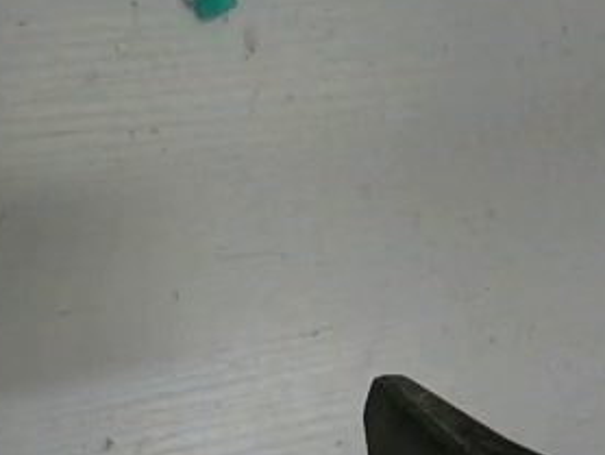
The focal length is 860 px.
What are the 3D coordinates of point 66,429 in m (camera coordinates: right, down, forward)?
(-0.065, 0.056, 0.226)

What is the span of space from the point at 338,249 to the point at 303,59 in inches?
2.13

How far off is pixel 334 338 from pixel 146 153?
0.077 meters

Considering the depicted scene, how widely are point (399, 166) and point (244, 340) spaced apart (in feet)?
0.222

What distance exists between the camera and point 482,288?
0.269 meters

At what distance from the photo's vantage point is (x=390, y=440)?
0.449 feet

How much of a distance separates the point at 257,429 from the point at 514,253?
0.095m

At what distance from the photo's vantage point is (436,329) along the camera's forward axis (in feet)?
0.868

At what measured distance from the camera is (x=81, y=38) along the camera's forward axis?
223mm

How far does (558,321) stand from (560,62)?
0.257 ft

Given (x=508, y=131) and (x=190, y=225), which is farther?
(x=508, y=131)

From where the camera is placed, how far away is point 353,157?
0.252 meters

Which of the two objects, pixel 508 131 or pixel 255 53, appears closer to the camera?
pixel 255 53

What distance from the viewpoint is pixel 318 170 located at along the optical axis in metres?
0.249

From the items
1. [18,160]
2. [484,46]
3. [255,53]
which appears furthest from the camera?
[484,46]

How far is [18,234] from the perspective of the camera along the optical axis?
8.65 inches

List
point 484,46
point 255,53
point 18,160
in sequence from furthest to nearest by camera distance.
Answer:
point 484,46 > point 255,53 > point 18,160

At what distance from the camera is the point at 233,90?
0.239 metres

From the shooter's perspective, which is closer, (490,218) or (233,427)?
(233,427)

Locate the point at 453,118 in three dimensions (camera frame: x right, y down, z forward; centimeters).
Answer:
(4.3, -3.1, 26.3)

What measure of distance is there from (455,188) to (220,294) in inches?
3.05

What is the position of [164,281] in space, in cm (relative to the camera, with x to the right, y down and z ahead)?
(-3.8, 1.5, 23.4)

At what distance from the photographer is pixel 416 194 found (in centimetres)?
26.0
